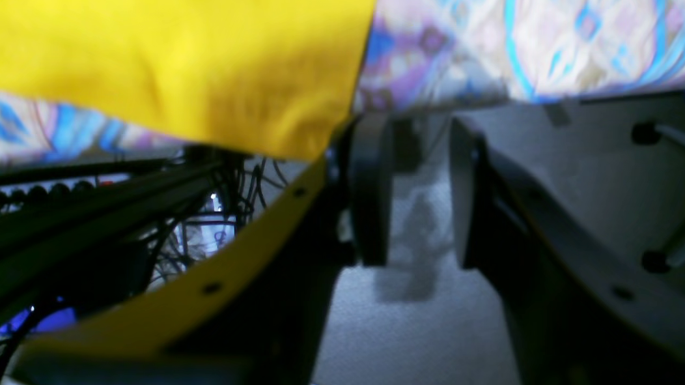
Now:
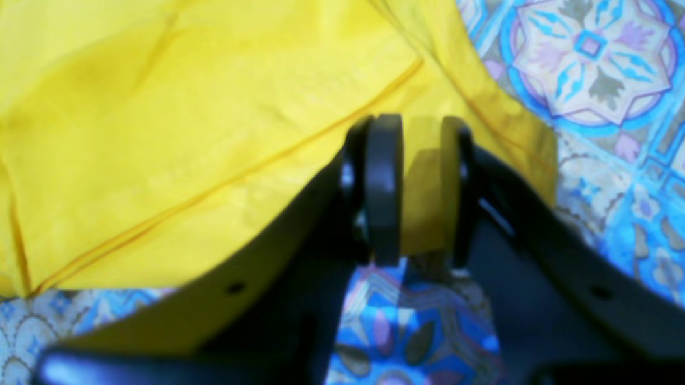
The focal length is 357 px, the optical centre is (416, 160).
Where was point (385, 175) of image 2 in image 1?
moved
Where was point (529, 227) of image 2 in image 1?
on the gripper
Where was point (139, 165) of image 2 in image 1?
out of view
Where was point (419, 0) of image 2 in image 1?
out of view
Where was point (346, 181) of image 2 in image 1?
on the gripper
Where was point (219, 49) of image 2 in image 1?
out of view
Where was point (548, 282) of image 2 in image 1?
on the gripper
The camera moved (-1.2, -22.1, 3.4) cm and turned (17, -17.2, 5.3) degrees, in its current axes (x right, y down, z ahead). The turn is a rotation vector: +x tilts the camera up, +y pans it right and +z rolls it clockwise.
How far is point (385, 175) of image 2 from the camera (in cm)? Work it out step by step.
Same point in image 1: it moved, so can't triangulate
Depth ≈ 8.6 cm
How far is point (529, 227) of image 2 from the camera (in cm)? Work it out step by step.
Same point in image 1: it moves with the camera, so can't triangulate
Depth ≈ 7.2 cm
